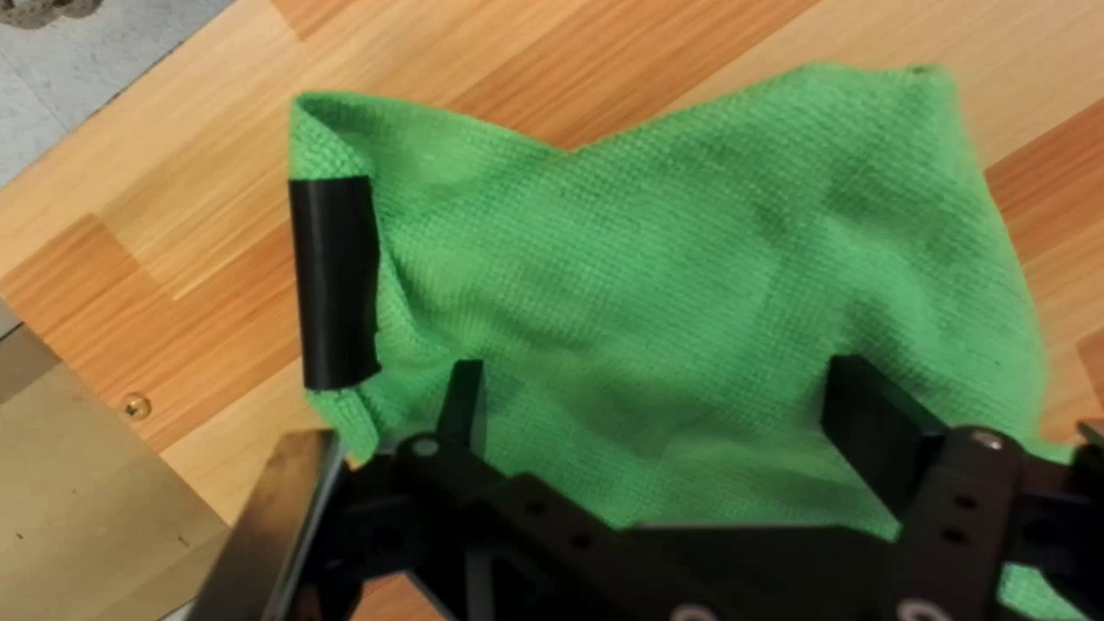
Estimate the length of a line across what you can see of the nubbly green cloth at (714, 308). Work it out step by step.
Physical size ≈ 15.2 cm
Edges: (378, 327), (1028, 291)
Size in the image = sqrt((1028 - 378)^2 + (327 - 291)^2) = 651 px
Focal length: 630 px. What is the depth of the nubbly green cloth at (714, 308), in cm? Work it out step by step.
Distance from the camera = focal length * physical size / size in the image = 630 * 15.2 / 651 = 14.7 cm
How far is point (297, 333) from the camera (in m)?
0.180
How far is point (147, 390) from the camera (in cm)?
18.4
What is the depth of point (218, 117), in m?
0.158
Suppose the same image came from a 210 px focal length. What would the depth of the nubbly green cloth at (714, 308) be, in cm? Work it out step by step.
Distance from the camera = focal length * physical size / size in the image = 210 * 15.2 / 651 = 4.9 cm
